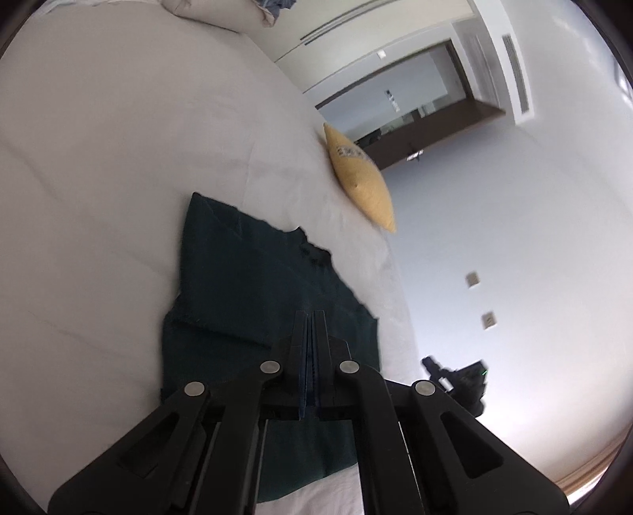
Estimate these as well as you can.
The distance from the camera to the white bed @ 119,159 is 21 centimeters.
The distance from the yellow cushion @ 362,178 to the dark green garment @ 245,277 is 74 centimeters.
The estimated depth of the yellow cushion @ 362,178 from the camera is 89 centimeters.
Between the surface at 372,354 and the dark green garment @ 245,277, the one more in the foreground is the dark green garment @ 245,277.
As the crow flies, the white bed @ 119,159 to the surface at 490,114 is 312 centimeters.
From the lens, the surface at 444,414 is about 5 centimeters away.
